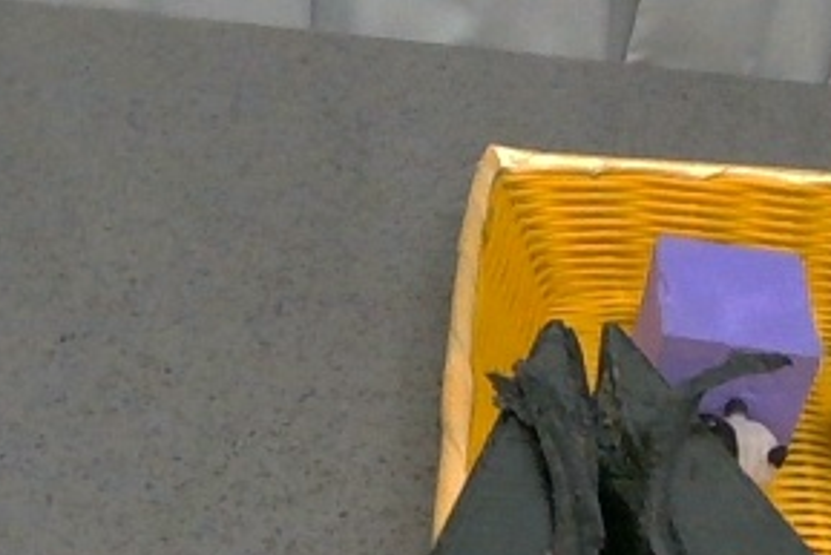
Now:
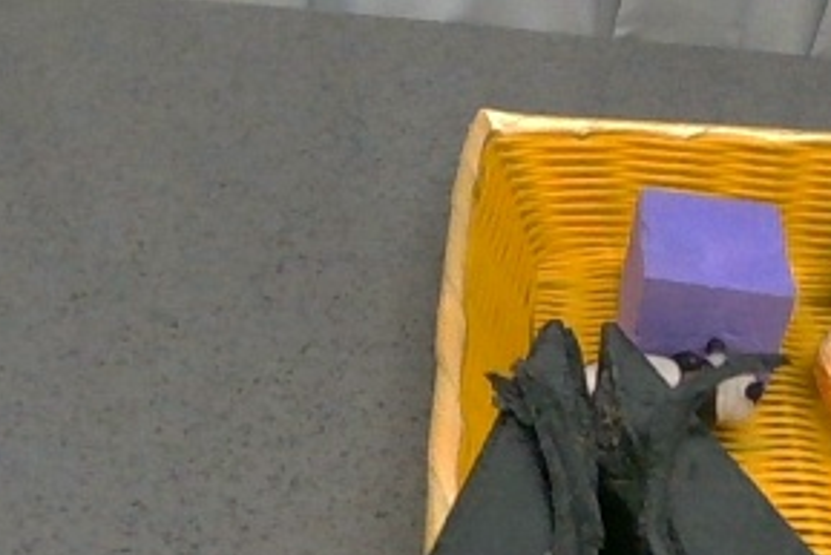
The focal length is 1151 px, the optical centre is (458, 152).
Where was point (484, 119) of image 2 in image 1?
[493, 156]
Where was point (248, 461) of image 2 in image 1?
[242, 522]
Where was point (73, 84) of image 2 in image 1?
[66, 108]
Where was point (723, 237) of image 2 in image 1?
[744, 290]
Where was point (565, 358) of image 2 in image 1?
on the gripper
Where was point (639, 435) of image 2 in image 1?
on the gripper
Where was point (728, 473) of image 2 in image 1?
on the gripper
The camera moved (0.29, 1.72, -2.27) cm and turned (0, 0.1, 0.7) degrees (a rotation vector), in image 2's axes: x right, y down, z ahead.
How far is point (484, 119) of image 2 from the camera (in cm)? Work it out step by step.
Same point in image 1: (493, 156)
Lens distortion: small
Corrected for the turn = (493, 156) rotated by (0, -0.1, -0.7) degrees = (491, 156)
Disparity in y = 156 − 119 = 37 px
Pixels from centre = 156 − 152 = 4 px
Depth = (focal length × move down − pixels from centre × move ahead) / disparity = (1151 × 1.72 − 4 × (-2.27)) / 37 = (1979.72 − (-9.08)) / 37 = 1988.8 / 37 = 53.8 cm
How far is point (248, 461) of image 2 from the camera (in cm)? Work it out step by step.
Same point in image 1: (242, 522)
Lens distortion: small
Corrected for the turn = (242, 522) rotated by (0, -0.1, -0.7) degrees = (244, 525)
Disparity in y = 525 − 461 = 64 px
Pixels from centre = 525 − 152 = 373 px
Depth = (focal length × move down − pixels from centre × move ahead) / disparity = (1151 × 1.72 − 373 × (-2.27)) / 64 = (1979.72 − (-846.71)) / 64 = 2826.43 / 64 = 44.2 cm
